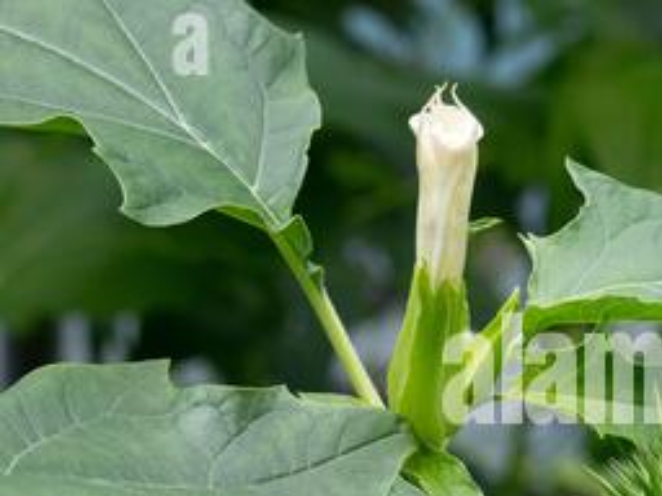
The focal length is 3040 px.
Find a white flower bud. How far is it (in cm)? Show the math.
Pixel: (443, 182)
Opposite edges: (443, 86), (443, 280)
Size in the image = 280 - 86 = 194 px
True size: about 3.6 cm
Depth = focal length * true size / size in the image = 3040 * 3.6 / 194 = 56.4 cm
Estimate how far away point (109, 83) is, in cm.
60.1
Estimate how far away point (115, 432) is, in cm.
55.0
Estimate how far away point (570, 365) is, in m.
0.596
